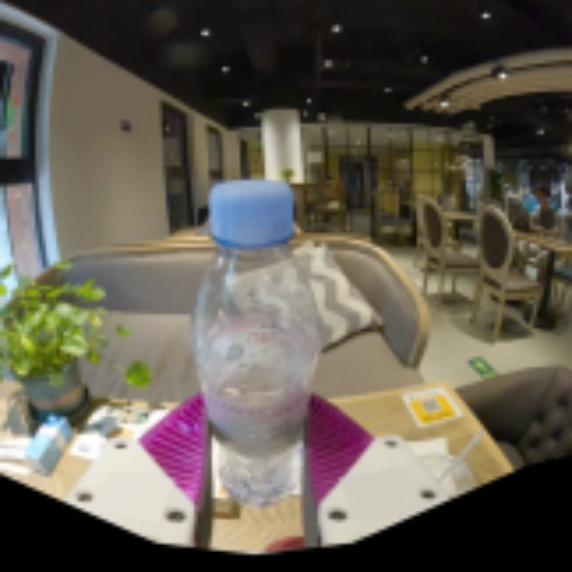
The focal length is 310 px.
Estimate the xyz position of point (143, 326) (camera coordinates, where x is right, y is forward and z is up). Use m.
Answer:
(-0.652, 1.305, -0.193)

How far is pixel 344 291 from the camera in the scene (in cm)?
121.3

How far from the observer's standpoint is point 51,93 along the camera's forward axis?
118.7 centimetres

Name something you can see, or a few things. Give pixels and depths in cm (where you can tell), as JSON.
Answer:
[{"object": "leafy green potted plant", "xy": [30, 333], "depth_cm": 35.2}, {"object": "clear plastic bottle", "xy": [259, 358]}, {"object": "pale blue screw cap", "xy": [252, 213], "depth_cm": 7.9}, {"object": "light tabletop", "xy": [485, 457], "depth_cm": 34.6}]

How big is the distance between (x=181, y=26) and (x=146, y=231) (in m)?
2.21

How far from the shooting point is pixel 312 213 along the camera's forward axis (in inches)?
203.50

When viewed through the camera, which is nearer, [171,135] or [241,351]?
[241,351]

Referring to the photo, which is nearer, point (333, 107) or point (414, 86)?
point (414, 86)

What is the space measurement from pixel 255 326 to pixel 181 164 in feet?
14.35

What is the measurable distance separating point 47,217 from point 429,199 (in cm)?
301.2

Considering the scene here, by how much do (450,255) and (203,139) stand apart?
410.8 cm

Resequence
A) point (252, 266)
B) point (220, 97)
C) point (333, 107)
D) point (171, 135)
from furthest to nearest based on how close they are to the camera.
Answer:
point (333, 107), point (220, 97), point (171, 135), point (252, 266)

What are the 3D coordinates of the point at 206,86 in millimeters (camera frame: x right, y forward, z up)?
(-1205, 4077, 3200)

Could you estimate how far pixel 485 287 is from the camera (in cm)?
208.4

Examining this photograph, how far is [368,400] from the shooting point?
1.753ft

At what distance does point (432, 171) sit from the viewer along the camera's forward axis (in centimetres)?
548.6

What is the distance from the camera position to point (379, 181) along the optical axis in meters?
5.74

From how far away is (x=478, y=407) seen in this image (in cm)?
61.2
